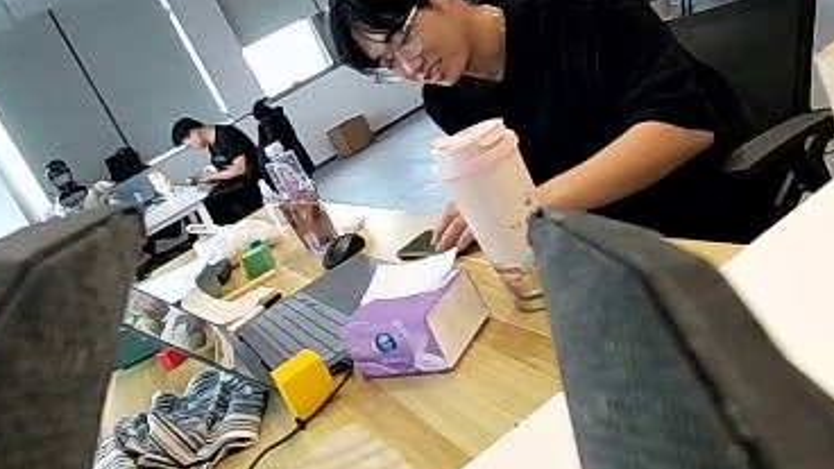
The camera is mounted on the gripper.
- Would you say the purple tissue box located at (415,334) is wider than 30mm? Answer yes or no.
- Yes
